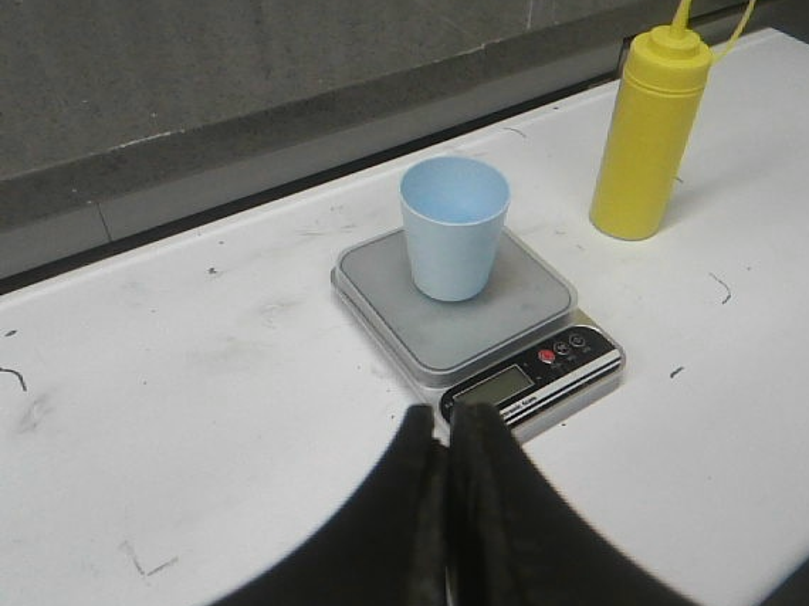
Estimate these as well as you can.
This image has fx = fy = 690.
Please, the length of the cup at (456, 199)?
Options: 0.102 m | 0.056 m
0.102 m
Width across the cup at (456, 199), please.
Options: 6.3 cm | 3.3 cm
6.3 cm
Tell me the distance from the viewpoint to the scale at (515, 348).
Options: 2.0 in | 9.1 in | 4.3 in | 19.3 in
19.3 in
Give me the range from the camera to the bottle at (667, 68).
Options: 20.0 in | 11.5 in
20.0 in
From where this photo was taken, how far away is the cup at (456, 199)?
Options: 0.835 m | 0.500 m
0.500 m
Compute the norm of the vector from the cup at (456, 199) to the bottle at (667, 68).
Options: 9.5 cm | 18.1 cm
18.1 cm
